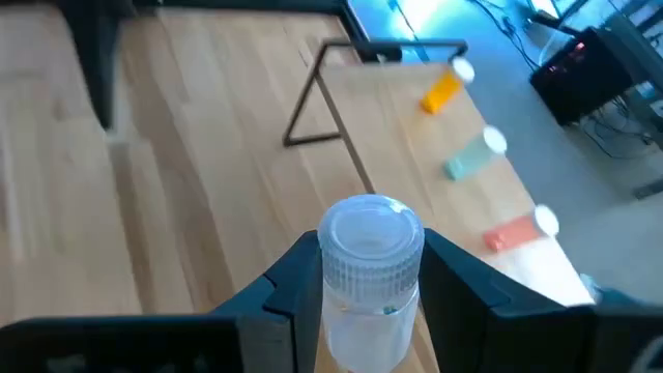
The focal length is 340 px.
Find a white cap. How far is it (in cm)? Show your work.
Pixel: (371, 229)
Endpoints: (370, 195), (370, 306)
Apparent size = 306 - 195 = 111 px
Real size ≈ 3.5 cm
Distance = focal length × real size / apparent size = 340 × 3.5 / 111 = 10.7 cm
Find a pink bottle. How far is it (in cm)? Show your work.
Pixel: (535, 226)
Endpoints: (490, 248), (554, 216)
Apparent size = √((554 - 490)² + (248 - 216)²) = 72 px
Real size ≈ 6.4 cm
Distance = focal length × real size / apparent size = 340 × 6.4 / 72 = 30.2 cm
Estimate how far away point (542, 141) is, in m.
2.31
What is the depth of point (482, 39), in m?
2.64
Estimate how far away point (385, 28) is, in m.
0.66
